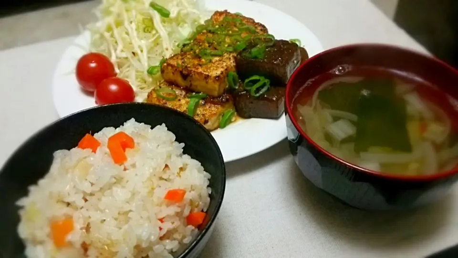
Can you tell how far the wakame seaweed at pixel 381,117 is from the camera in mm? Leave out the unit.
372
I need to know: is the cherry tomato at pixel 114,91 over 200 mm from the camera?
Yes.
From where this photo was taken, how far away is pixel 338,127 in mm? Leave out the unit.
366
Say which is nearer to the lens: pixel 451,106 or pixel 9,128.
pixel 451,106
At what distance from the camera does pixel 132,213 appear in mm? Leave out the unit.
329
